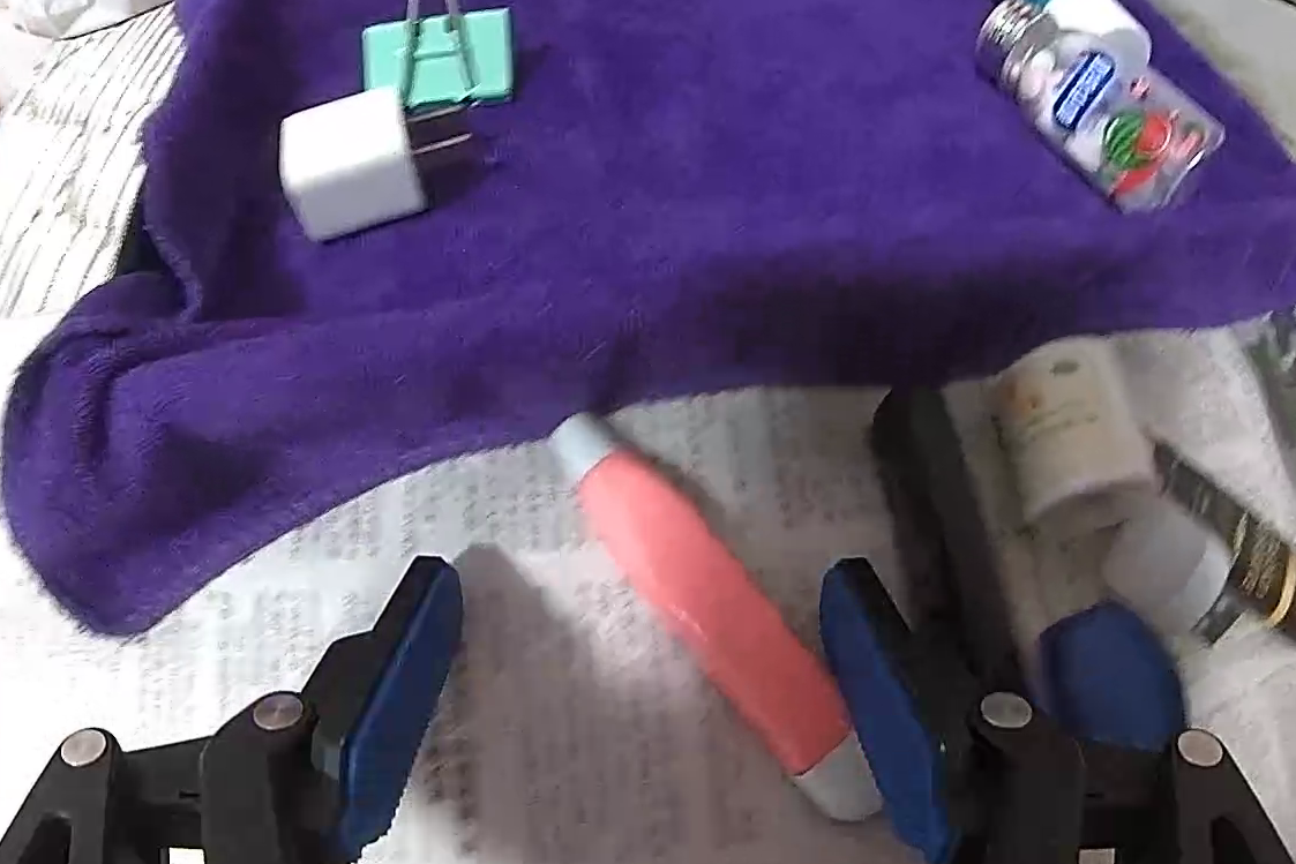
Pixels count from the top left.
Which side of the green binder clip, right or left in the image, would need padding to protect it from a sideways knock against the cream bottle located at (1066, 444)?
Right

Along the image's horizontal, which way should someone push the dark tube located at (1242, 546) to move it toward the black bar, left or right?
Left

If the robot clears objects from right to left in the image, which does it pick first, the white charger plug or the cream bottle located at (1066, 444)?
The cream bottle

Sharing only one half of the picture, left or right, which half would mostly leave out the green binder clip?
Right

If the white charger plug and the black bar traded places, would the white charger plug then be on the right or left of the black bar in the photo?
Right

Would `dist(the green binder clip) > dist(the black bar)` evaluate to true, with dist measured from the camera?
Yes

